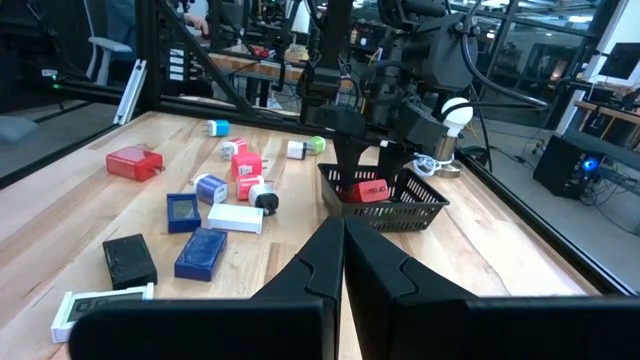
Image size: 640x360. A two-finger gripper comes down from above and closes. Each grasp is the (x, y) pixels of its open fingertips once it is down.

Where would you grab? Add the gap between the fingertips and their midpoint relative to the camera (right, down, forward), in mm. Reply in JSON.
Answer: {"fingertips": [[175, 253], [230, 261]], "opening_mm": 56, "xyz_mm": [-118, 77, 328]}

